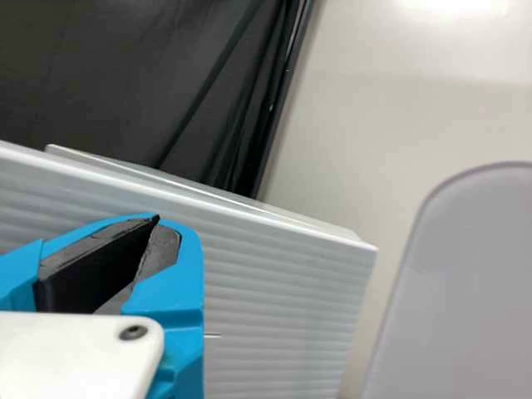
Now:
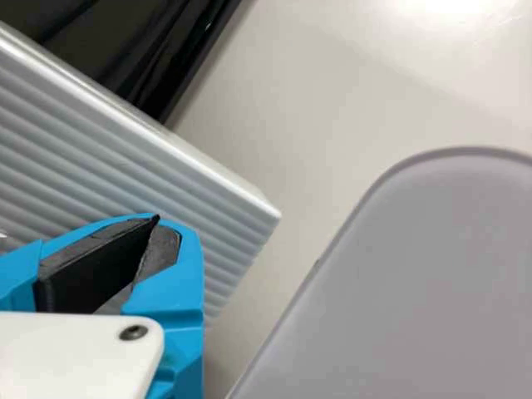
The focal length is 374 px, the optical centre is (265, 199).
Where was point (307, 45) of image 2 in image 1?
[361, 92]
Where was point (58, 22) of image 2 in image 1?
[161, 147]
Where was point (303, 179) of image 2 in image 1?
[396, 210]
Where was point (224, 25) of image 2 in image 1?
[284, 101]
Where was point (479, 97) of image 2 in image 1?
out of view
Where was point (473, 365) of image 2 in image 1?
out of view
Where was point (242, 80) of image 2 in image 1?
[312, 141]
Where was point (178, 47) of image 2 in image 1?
[252, 132]
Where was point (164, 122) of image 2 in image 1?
[257, 197]
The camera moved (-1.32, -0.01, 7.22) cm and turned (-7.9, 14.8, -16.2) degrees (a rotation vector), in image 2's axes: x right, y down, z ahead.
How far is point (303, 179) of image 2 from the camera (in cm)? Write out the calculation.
Match in image 1: (396, 210)
Lens distortion: small
With the camera's turn undone = (396, 210) rotated by (7.9, -14.8, 16.2) degrees = (295, 181)
Parallax in x = 295 − 303 = -8 px, too small to triangulate
Depth ≈ 76.4 cm
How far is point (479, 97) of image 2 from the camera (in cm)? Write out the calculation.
Match in image 1: out of view, so can't triangulate
Depth ≈ 67.6 cm
